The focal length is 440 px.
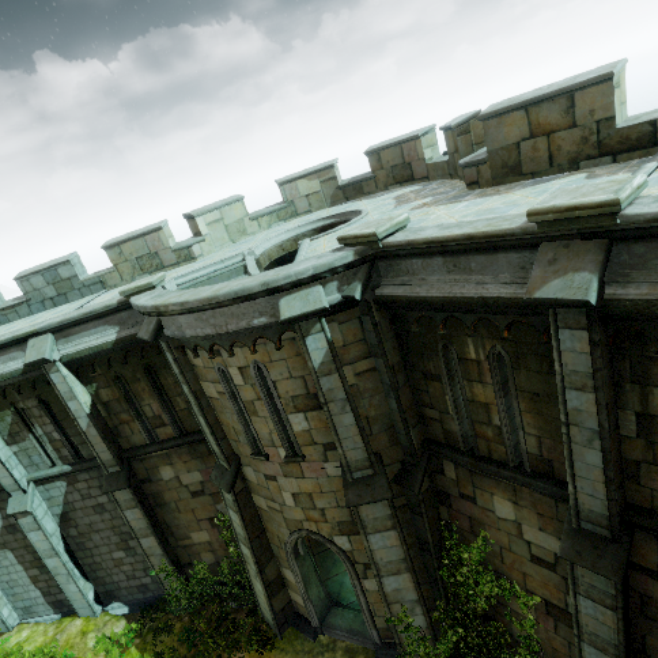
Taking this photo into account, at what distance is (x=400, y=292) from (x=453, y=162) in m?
6.38

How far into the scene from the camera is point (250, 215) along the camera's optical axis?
1622cm

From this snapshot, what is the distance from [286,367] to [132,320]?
5.25 metres

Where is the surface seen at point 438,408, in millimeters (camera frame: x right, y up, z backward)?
(2164, -1598, -8779)

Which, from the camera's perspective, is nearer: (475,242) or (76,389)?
(475,242)

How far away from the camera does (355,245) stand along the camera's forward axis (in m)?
7.86

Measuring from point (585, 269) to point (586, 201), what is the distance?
75cm

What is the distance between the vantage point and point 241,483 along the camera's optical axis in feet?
37.0

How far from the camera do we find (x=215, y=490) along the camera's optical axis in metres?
13.5

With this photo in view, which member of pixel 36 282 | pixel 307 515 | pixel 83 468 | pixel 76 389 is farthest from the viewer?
pixel 36 282

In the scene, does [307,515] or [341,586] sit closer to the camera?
[307,515]

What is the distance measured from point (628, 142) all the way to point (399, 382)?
18.7ft

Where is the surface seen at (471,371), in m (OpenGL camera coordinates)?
(2.47, -0.76, -7.74)

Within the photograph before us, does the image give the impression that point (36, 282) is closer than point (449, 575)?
No

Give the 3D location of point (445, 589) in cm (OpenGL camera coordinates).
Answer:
(278, -630, -1050)

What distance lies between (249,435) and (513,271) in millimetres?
6821

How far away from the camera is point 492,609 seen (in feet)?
32.9

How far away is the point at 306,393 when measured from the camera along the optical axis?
356 inches

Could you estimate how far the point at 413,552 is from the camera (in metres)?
10.3

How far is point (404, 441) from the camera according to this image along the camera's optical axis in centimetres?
936

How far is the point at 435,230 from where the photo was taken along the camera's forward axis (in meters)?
6.95

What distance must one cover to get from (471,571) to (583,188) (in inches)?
327

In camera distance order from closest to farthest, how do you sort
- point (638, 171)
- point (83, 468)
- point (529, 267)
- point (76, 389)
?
point (529, 267), point (638, 171), point (76, 389), point (83, 468)
